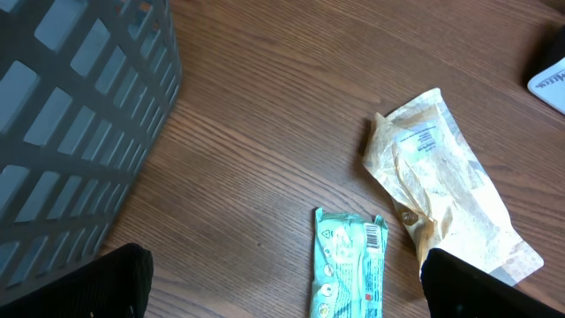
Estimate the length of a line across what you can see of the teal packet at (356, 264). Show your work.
Real size ~ 7.0 cm
Edge pixels: (314, 262), (383, 266)
Apparent size = sqrt((383 - 314)**2 + (266 - 262)**2) = 69 px
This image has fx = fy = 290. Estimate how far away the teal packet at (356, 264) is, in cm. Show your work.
Distance from the camera = focal length * real size / apparent size = 290 * 7.0 / 69 = 29.4 cm
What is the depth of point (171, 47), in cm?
22.8
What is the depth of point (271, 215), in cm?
31.3
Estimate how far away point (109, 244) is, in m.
0.29
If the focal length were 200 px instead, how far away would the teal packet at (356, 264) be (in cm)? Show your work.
Distance from the camera = focal length * real size / apparent size = 200 * 7.0 / 69 = 20.3 cm
